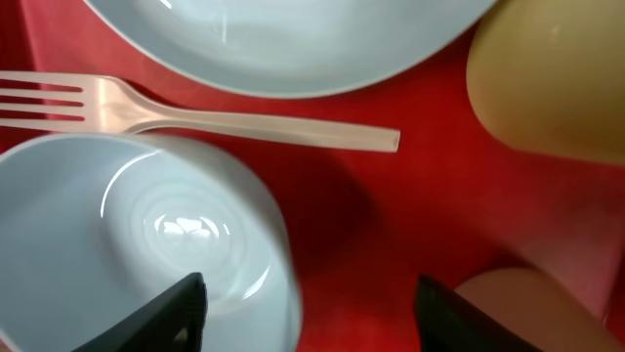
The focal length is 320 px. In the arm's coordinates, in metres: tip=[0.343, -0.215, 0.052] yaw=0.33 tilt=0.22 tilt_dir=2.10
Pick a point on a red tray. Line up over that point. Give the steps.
Red tray: at (441, 205)
Where the gripper would land: (316, 219)
Error right in the picture ≈ 0.058 m
Error up in the picture ≈ 0.008 m
Picture right, in the arm's axes = (cos(yaw), sin(yaw)) = (cos(0.33), sin(0.33)) = (0.946, 0.324)
Picture up, in the arm's axes = (-sin(yaw), cos(yaw)) = (-0.324, 0.946)
Move = error right × picture right + error up × picture up = 0.058 × (0.946, 0.324) + 0.008 × (-0.324, 0.946) = (0.052, 0.026) m
Goal = tip + move = (0.343, -0.215) + (0.052, 0.026) = (0.395, -0.189) m
Length of the move = √(0.052² + 0.026²) = 0.058 m
Lined up to begin with (within 0.02 m)? 0.058 ≥ 0.02, so no
